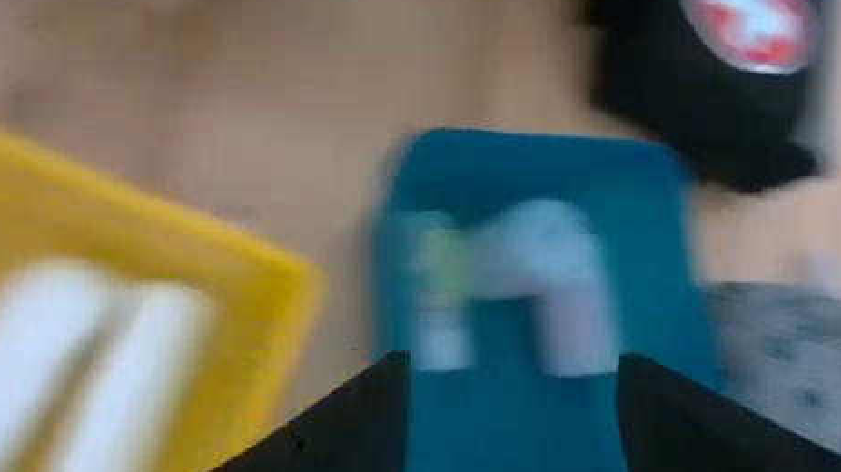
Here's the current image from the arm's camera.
Query: To set a sponge in the same half of the image as the white roll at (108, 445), should the robot put it in the left or right half?
Result: Left.
Query: Suppose two grippers wait at opposite side edges of the image. Which one, right or left, has the shorter reach to the white roll?
Result: Left.
